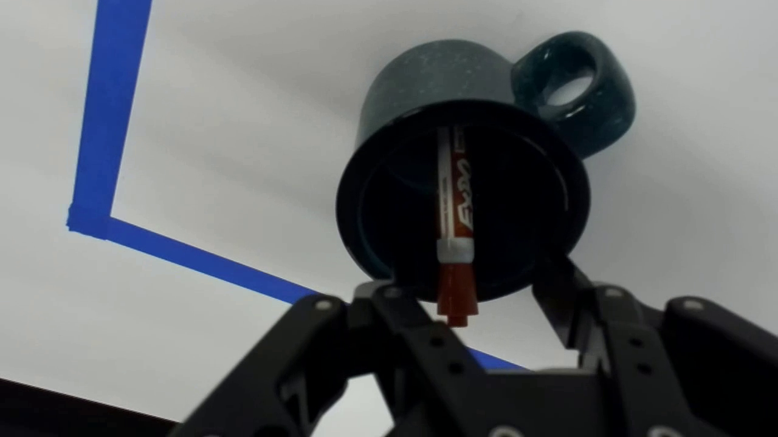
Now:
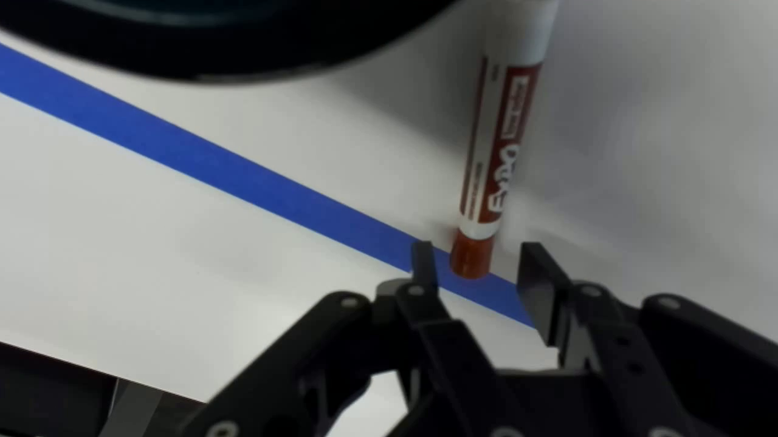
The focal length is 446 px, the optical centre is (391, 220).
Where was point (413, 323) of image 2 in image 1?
on the gripper
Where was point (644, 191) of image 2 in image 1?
hidden
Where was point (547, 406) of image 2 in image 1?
on the gripper
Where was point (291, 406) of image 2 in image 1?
on the gripper
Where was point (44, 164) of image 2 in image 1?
[241, 316]
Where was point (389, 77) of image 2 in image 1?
hidden
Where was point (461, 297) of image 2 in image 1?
hidden
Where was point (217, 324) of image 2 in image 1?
hidden
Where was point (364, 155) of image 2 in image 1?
hidden
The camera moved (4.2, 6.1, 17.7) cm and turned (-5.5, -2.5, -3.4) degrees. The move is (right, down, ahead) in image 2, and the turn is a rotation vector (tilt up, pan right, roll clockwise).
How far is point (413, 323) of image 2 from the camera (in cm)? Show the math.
In image 1: it moves with the camera, so can't triangulate
Estimated depth ≈ 10.5 cm
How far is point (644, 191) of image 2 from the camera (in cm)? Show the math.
In image 1: hidden, so can't triangulate
Estimated depth ≈ 17.7 cm
